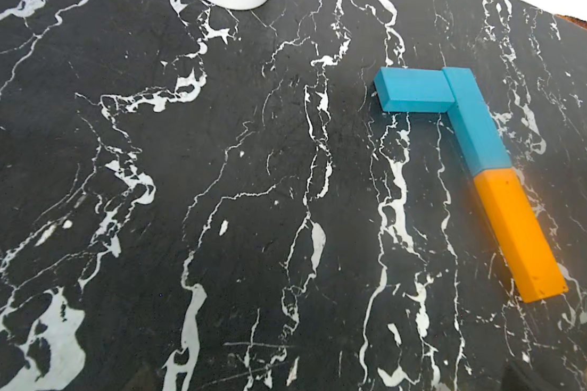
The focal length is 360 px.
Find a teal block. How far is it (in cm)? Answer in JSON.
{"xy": [475, 129], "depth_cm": 27.2}
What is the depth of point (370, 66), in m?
0.290
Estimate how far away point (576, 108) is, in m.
0.352
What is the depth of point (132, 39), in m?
0.235
